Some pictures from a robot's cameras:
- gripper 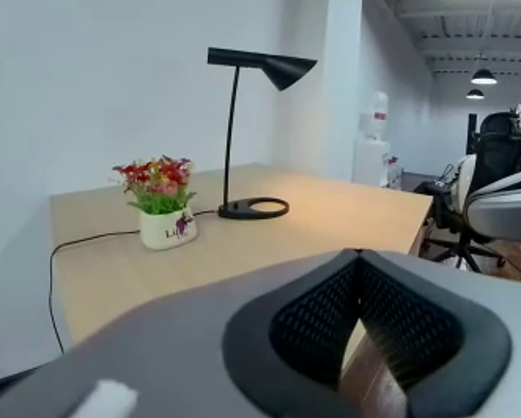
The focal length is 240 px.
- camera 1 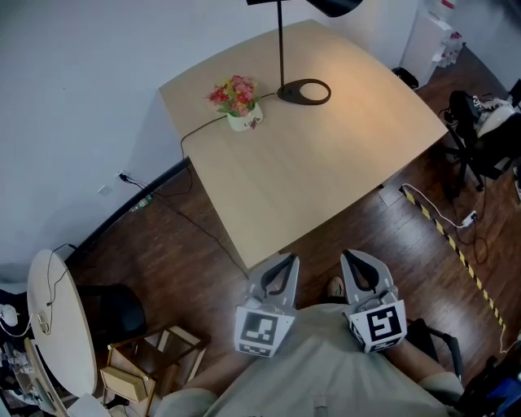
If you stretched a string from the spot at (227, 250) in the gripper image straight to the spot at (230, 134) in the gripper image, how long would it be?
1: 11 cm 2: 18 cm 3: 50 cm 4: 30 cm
4
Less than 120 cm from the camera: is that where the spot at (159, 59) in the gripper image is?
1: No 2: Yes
2
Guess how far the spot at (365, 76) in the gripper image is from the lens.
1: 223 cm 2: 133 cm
1
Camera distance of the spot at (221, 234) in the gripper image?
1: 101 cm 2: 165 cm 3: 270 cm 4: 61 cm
4
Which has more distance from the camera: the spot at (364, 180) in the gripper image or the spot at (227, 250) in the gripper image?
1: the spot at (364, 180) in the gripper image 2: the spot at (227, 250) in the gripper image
1
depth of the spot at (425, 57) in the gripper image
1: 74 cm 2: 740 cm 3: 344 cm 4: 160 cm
3
